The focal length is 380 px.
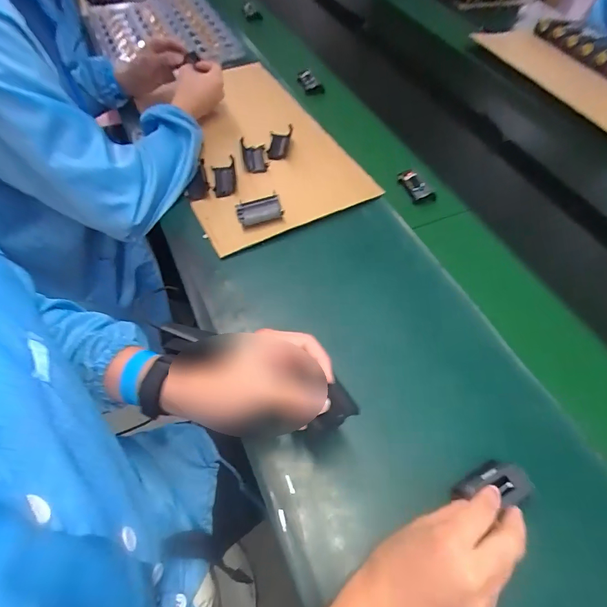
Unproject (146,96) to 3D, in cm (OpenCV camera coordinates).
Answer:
(-36.0, -47.6, 88.1)

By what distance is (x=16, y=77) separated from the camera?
0.463m

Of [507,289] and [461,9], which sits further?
[461,9]

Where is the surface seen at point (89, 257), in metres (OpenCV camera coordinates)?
(-0.424, -0.090, 0.759)

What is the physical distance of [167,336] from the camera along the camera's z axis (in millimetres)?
417

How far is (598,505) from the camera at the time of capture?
40.2cm

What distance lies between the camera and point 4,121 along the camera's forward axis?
480 mm

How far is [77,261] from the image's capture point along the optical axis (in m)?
0.748

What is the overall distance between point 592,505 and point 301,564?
31.1 centimetres

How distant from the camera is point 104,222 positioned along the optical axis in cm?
57.2

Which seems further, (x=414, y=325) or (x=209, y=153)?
(x=209, y=153)

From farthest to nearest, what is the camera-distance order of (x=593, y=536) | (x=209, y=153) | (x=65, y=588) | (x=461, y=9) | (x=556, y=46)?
(x=461, y=9), (x=556, y=46), (x=209, y=153), (x=593, y=536), (x=65, y=588)

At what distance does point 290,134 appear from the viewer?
2.384 feet

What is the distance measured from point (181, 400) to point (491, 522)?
0.301m

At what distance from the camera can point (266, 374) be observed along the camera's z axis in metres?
0.377

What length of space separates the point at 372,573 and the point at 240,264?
0.417m

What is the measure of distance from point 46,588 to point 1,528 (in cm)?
4.4

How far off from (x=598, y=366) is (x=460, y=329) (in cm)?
17.8

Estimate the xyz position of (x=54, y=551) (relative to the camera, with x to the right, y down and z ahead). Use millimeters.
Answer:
(-147, 146, 226)

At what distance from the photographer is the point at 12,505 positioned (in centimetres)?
20.9

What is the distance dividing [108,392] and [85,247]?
1.504ft

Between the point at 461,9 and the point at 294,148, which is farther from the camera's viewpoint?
the point at 461,9

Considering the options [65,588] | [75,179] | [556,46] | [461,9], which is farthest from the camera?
[461,9]
